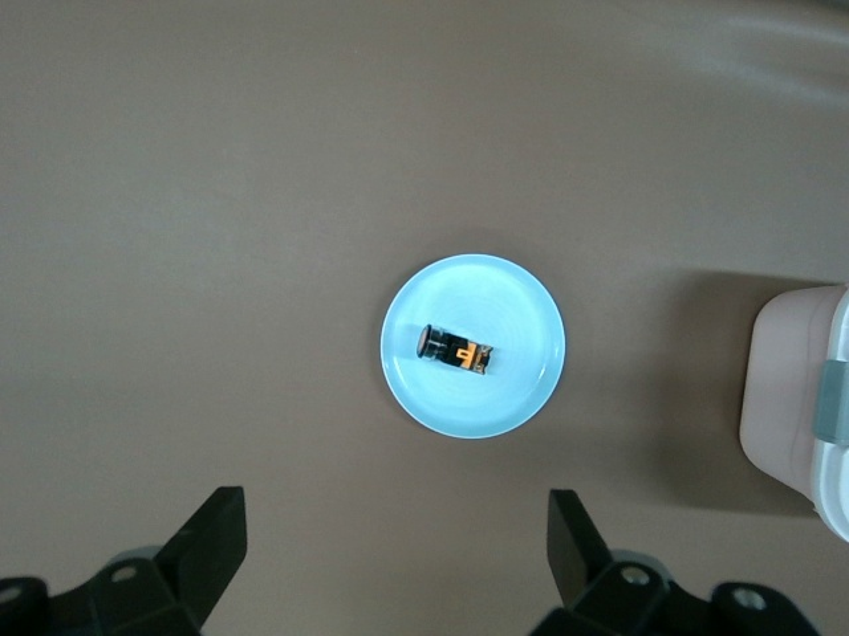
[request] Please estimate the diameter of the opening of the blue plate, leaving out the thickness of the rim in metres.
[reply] 0.17 meters
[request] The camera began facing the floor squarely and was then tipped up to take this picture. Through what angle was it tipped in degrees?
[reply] 3 deg
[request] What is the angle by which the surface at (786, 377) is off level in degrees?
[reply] 84 deg
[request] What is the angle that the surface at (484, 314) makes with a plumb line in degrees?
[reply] 88 deg
